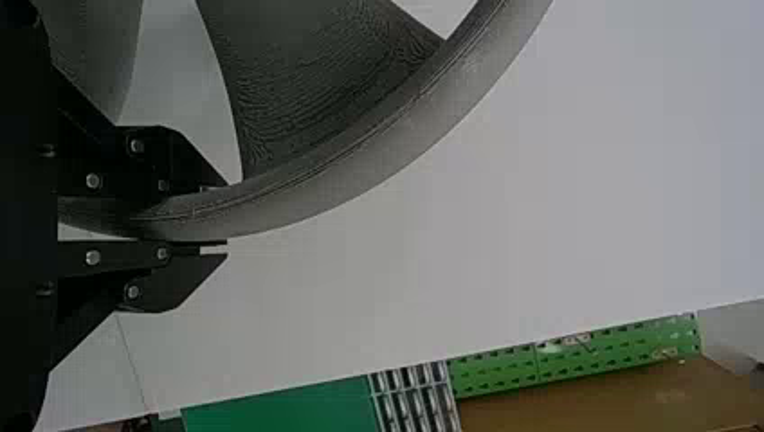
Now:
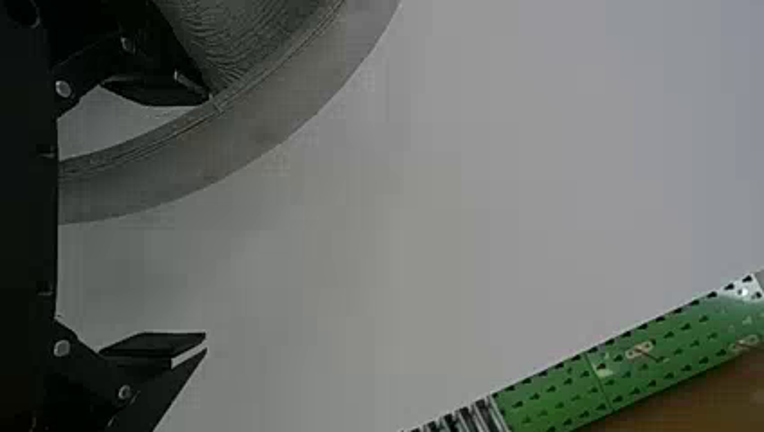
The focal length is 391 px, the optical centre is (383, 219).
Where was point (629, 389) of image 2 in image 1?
[559, 369]
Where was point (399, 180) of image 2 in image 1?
[413, 201]
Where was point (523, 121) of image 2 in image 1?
[513, 181]
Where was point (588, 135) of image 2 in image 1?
[556, 203]
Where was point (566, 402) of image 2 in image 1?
[504, 367]
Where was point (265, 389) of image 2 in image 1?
[285, 323]
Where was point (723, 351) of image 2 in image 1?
[646, 355]
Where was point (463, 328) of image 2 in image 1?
[432, 313]
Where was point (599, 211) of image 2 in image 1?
[547, 257]
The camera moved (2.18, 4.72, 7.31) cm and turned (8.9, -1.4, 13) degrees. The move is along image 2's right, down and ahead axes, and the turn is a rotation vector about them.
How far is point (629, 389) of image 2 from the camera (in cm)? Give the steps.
Same point in image 1: (559, 369)
Lens distortion: small
Without the rotation = (559, 369) rotated by (-8.9, 1.4, -13) degrees = (622, 396)
Shift in x = 622 - 629 = -7 px, too small to triangulate
Depth: about 105.8 cm
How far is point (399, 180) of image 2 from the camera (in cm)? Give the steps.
Same point in image 1: (413, 201)
Lens distortion: small
Without the rotation = (413, 201) rotated by (-8.9, 1.4, -13) degrees = (425, 254)
Shift in y = 254 - 180 = 74 px
Pixels from centre = 254 - 219 = 35 px
Depth = (focal length * move down - pixels from centre * move ahead) / shift = (391 * 4.72 - 35 * 7.31) / 74 = (1845.52 - 255.85) / 74 = 1589.67 / 74 = 21.5 cm
